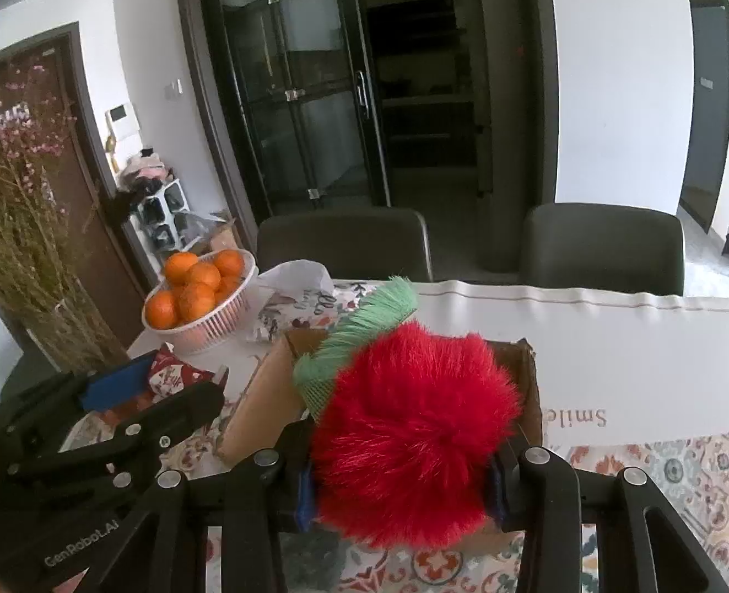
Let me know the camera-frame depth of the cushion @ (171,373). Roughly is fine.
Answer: The cushion @ (171,373) sits about 14 centimeters away.
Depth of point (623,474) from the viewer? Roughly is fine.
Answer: About 6 centimeters from the camera.
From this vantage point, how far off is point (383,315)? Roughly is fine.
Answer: Point (383,315) sits about 10 centimeters away.
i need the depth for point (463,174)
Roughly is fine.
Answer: About 281 centimeters.
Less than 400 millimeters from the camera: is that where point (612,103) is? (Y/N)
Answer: N
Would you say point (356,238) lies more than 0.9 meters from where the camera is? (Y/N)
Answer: N
